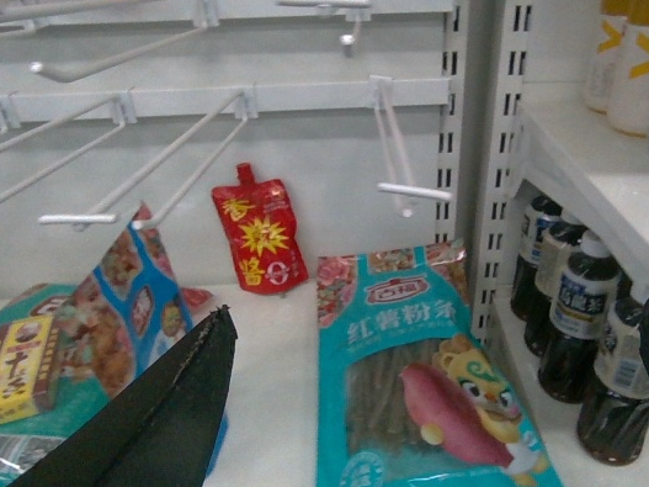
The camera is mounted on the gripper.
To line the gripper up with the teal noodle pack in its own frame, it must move 29.7 cm down.
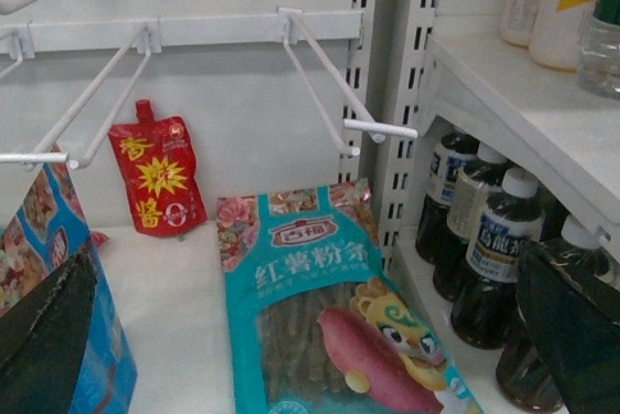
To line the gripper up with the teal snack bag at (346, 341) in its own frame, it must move 29.5 cm down.
